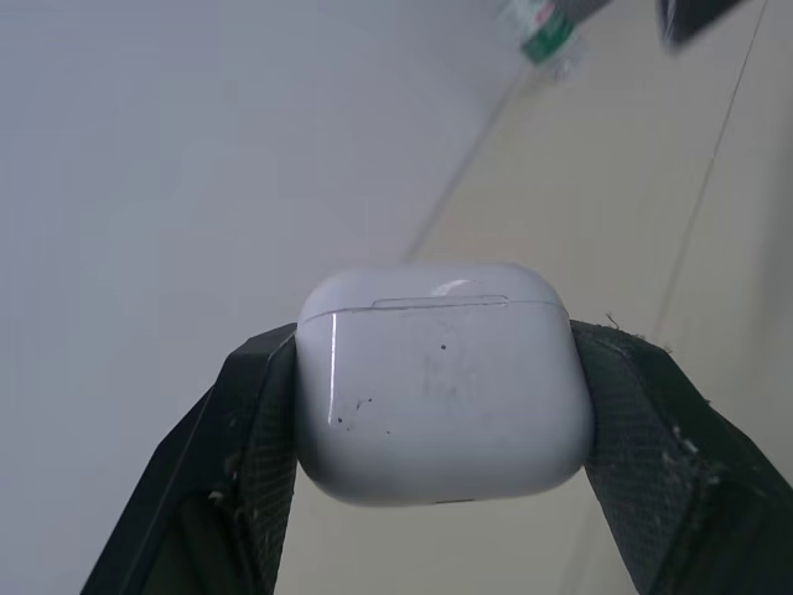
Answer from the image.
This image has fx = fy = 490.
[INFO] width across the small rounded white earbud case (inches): 2
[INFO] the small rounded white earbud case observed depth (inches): 3
